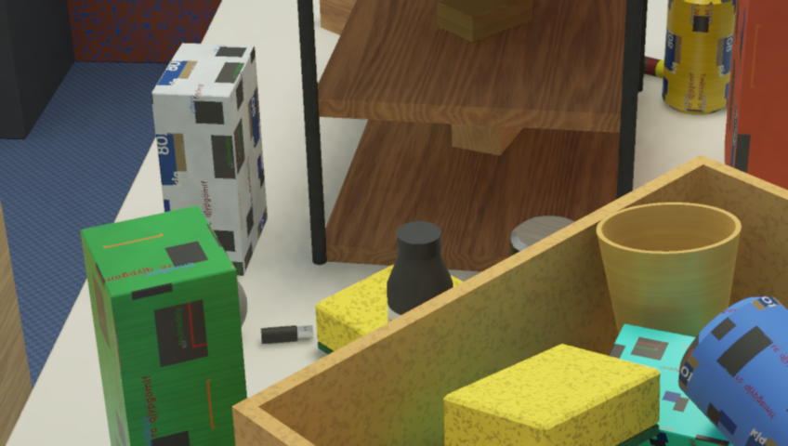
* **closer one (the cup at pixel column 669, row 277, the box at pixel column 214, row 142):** The cup.
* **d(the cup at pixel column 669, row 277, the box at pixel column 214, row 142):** 0.42 metres.
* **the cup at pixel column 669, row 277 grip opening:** 0.08 metres.
